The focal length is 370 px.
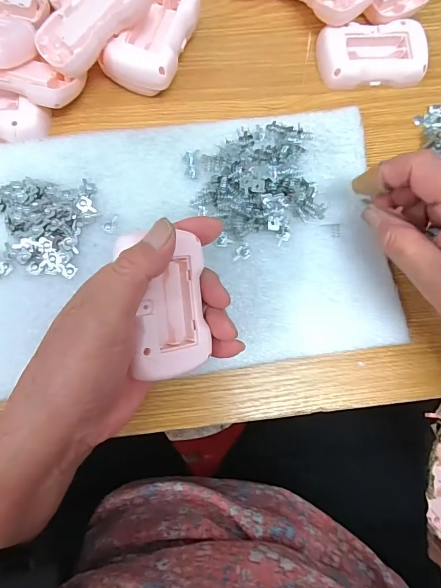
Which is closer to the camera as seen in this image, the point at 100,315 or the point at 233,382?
the point at 100,315

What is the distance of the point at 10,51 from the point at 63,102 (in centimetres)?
4.7

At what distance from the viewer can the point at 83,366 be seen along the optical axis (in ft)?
0.556

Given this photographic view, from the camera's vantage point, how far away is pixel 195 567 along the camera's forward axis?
0.263 meters

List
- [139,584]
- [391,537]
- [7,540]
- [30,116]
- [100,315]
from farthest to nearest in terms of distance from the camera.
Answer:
[391,537]
[30,116]
[139,584]
[7,540]
[100,315]

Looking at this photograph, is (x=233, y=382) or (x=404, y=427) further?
(x=404, y=427)

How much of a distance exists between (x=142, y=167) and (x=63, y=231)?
0.075 metres

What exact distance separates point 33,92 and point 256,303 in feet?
0.712

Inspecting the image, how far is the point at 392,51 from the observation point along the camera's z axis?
1.011 ft

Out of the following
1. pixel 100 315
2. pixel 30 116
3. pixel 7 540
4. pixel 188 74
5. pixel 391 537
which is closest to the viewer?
pixel 100 315

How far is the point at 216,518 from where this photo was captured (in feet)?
1.024

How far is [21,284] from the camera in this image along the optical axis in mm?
256

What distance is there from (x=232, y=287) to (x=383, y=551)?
33.5 centimetres

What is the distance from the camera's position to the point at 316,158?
287mm

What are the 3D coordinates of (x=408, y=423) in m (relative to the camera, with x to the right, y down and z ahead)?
(0.206, 0.141, 0.425)

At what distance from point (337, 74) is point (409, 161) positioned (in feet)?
0.427

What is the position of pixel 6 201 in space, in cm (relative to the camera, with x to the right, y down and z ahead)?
(-15.5, -6.7, 25.8)

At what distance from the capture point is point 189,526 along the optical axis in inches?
11.62

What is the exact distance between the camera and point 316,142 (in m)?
0.289

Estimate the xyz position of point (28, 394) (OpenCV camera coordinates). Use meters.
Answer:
(-0.094, 0.049, 0.179)

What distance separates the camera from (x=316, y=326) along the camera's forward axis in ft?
0.890

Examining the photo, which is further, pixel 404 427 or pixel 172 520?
pixel 404 427

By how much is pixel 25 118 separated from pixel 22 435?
0.733 ft
